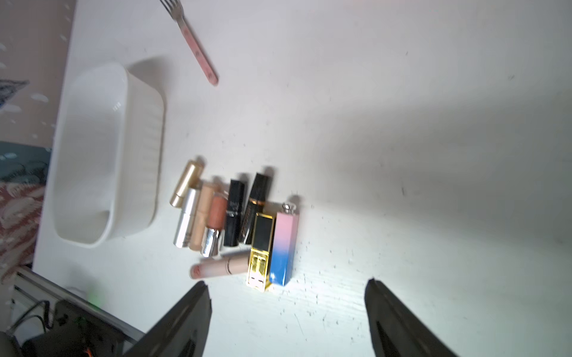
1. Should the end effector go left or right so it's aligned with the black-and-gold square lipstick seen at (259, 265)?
left
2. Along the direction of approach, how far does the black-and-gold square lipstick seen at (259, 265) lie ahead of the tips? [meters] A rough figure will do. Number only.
0.09
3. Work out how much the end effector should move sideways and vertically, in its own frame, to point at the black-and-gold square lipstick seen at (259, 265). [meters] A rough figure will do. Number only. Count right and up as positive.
[-0.03, -0.09]
